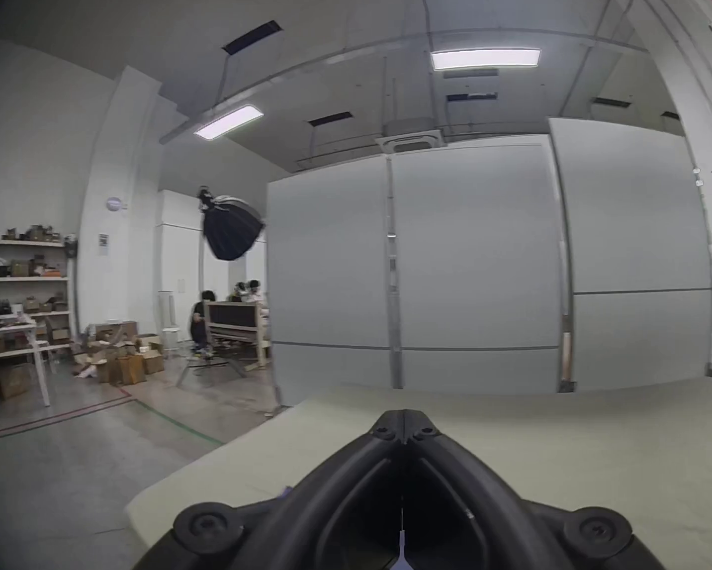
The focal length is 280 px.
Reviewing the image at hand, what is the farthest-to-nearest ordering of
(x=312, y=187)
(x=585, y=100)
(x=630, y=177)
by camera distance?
(x=585, y=100) → (x=312, y=187) → (x=630, y=177)

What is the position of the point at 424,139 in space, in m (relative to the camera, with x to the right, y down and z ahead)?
(1.032, -2.386, 4.111)

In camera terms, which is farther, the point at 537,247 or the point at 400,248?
the point at 400,248

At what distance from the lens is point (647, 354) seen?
1.001 metres

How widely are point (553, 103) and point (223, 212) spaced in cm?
750.0

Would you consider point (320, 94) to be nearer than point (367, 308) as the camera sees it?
No

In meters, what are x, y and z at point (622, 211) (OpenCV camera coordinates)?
(1.505, -0.450, 1.090)

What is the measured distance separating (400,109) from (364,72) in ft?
5.016

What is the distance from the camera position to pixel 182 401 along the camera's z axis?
2.217 m

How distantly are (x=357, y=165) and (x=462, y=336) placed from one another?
4.154ft

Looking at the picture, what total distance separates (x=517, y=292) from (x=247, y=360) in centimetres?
365.8

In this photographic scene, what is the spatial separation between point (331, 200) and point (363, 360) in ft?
3.471

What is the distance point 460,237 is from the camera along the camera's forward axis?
151.3 cm

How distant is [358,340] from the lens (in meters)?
1.752

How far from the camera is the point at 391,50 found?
4207mm

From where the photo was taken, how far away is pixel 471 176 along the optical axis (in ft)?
4.872

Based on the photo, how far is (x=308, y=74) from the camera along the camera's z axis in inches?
193.90

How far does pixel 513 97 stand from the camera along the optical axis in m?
5.083

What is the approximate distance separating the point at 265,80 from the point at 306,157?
4.892 m

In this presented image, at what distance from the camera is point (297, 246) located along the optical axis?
6.382 feet

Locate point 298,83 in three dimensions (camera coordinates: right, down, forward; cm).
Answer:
(-145.9, -441.3, 522.4)

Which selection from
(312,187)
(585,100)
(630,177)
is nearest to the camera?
(630,177)

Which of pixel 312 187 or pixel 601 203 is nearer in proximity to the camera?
pixel 601 203
